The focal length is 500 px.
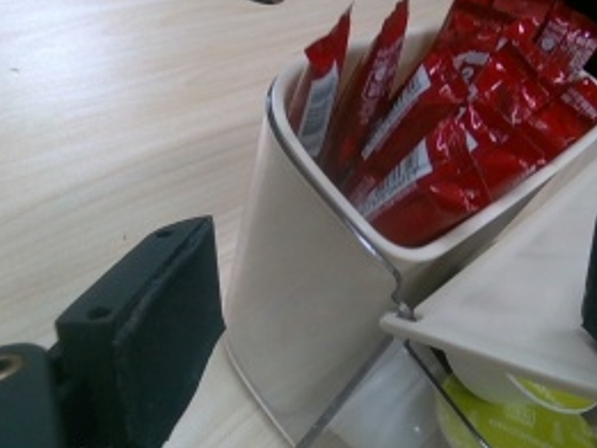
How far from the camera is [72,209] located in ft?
0.86

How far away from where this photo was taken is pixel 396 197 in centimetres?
13.3

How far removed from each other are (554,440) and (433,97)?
0.362 ft

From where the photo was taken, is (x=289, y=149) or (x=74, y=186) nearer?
(x=289, y=149)

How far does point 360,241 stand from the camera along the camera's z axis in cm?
11.8

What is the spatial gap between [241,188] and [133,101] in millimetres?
91

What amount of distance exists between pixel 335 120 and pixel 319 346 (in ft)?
0.23

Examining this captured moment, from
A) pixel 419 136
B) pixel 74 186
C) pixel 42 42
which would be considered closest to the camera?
pixel 419 136

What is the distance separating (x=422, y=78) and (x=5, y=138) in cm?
23.4

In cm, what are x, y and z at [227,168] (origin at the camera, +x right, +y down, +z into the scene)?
(-4.2, -3.4, 30.6)

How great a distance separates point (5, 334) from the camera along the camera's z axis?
21.9cm

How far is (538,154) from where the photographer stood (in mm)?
142

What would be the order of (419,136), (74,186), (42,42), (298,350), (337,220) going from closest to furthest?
(337,220) → (419,136) → (298,350) → (74,186) → (42,42)

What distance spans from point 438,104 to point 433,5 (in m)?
0.47

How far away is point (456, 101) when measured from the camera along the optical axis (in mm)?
135

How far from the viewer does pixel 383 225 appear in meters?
0.14

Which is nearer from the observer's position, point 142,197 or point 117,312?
point 117,312

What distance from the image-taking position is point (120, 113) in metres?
0.31

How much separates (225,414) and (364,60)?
0.515 ft

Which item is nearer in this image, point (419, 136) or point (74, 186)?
point (419, 136)

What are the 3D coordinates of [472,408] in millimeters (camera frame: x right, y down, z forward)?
(55, 58, 152)

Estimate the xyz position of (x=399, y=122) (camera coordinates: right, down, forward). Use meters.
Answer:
(0.031, -0.031, 0.150)

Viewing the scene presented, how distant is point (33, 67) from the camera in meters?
0.32
